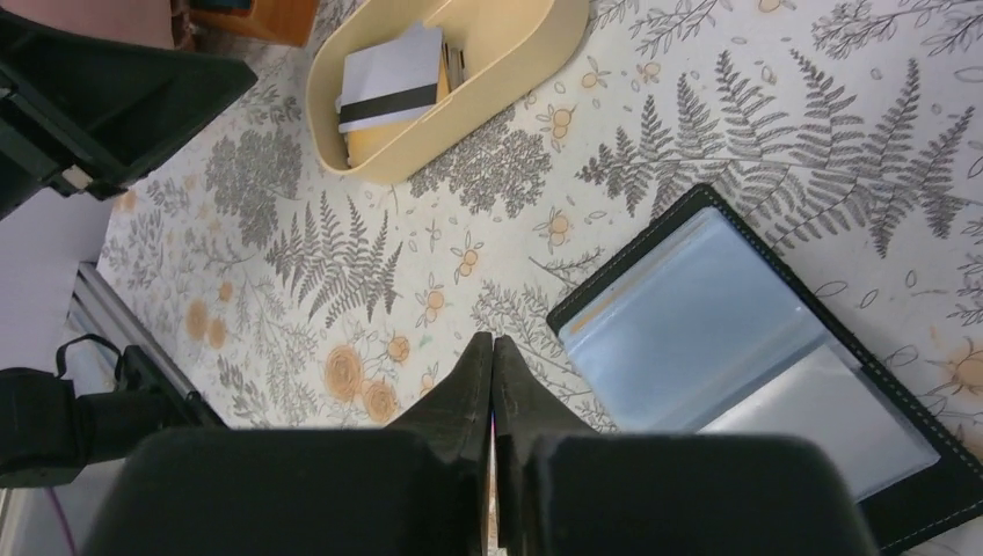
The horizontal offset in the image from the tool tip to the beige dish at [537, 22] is 20 millimeters right.
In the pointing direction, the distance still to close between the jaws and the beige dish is 169 millimeters.
